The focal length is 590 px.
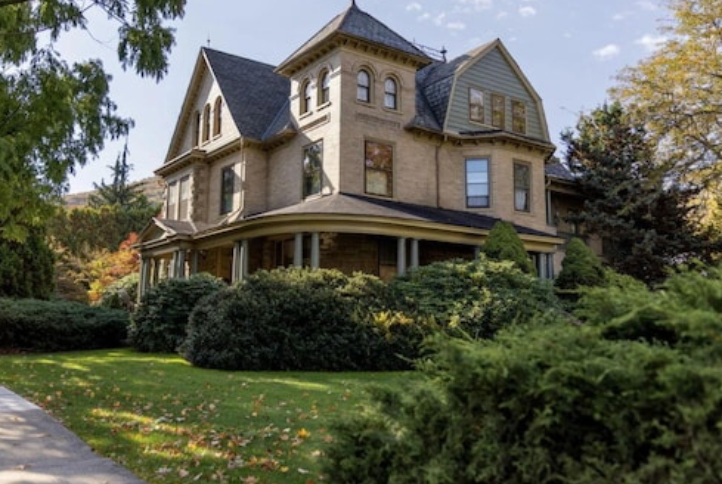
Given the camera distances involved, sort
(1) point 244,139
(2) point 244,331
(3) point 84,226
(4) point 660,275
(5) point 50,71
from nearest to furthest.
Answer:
(5) point 50,71 < (2) point 244,331 < (1) point 244,139 < (4) point 660,275 < (3) point 84,226

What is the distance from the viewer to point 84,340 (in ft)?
53.5

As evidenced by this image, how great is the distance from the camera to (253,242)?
72.7 feet

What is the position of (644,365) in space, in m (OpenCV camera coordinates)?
(1.04, 0.45, 2.23)

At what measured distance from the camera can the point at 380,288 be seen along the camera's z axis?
14.0m

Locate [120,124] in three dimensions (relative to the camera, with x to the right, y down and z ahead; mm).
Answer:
(-4583, -2236, 11068)

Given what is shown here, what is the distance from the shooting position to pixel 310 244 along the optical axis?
18563 millimetres

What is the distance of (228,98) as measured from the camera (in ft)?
75.6

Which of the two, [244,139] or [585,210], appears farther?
[585,210]

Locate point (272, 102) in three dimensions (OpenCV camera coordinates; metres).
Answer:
(-3.66, -5.76, 24.10)

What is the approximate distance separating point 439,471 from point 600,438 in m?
0.65

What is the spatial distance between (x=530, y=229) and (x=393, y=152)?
5.76 m

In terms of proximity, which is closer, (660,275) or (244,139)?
(244,139)

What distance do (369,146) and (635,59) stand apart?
472 inches

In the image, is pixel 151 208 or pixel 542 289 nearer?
pixel 542 289

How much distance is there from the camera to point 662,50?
74.1ft

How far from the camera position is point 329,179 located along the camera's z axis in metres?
19.2

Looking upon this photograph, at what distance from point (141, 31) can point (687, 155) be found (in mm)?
21644

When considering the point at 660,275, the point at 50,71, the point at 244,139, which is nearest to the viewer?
the point at 50,71

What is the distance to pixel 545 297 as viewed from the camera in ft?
48.9

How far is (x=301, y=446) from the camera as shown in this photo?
5.87 meters

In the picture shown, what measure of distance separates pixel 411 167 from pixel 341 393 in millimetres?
12640

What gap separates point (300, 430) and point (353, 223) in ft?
35.7
